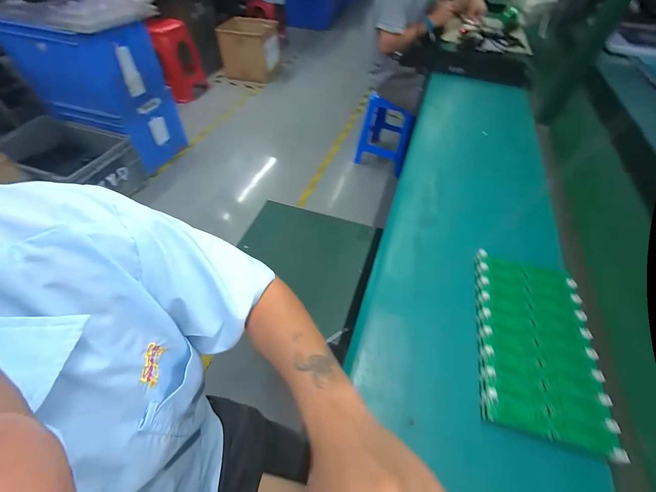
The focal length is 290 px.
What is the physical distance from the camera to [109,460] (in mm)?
231

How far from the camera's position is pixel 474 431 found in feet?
1.105

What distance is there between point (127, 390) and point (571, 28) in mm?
1512

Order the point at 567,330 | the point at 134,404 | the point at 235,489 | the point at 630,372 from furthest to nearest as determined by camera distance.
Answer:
the point at 630,372
the point at 235,489
the point at 567,330
the point at 134,404

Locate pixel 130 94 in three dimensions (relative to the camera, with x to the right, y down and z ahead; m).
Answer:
(-0.973, -0.748, 1.432)

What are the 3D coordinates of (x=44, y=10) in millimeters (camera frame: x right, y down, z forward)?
(-1133, -939, 1160)

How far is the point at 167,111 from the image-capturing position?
1623mm

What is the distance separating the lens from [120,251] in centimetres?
21.5

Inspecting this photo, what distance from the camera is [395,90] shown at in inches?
56.21

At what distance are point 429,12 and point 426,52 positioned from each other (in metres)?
0.510

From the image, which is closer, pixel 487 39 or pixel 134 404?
pixel 134 404

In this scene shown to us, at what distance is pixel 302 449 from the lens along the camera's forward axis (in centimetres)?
50.7

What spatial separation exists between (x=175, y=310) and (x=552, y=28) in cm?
149.6

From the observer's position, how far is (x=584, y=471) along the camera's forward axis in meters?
0.303

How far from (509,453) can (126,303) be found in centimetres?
40.9

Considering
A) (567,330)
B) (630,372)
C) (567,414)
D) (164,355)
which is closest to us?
(164,355)

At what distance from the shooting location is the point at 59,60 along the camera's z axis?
1.295m

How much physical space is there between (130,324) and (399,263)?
39.2 cm

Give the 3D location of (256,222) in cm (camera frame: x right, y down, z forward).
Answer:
(-22.9, -7.6, 93.6)

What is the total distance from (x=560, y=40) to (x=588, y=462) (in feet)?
4.379

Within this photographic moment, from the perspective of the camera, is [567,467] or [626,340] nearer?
[567,467]

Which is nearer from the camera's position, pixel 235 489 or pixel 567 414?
pixel 567 414

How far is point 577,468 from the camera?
30.5cm
